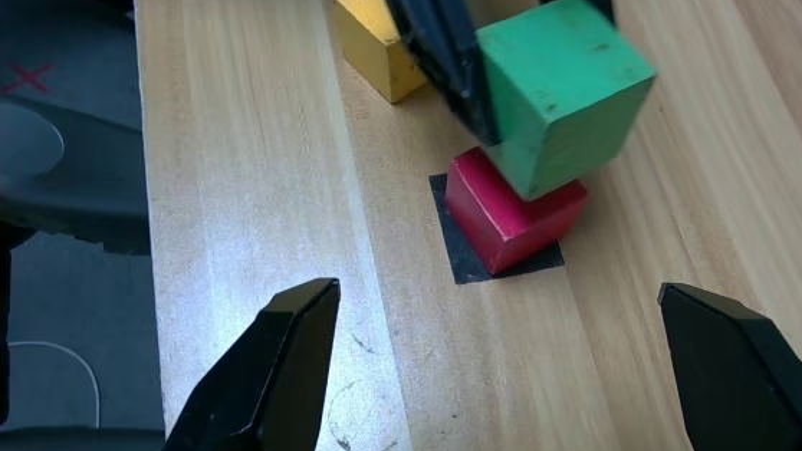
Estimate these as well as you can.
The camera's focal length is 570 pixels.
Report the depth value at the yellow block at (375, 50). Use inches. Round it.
About 10 inches from the camera.
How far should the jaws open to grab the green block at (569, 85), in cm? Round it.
About 5 centimeters across.
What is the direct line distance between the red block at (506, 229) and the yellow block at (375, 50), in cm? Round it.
Best guess: 10 centimeters.
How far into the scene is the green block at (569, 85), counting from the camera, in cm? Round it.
About 16 centimeters.
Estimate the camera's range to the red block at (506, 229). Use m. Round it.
About 0.20 meters from the camera.
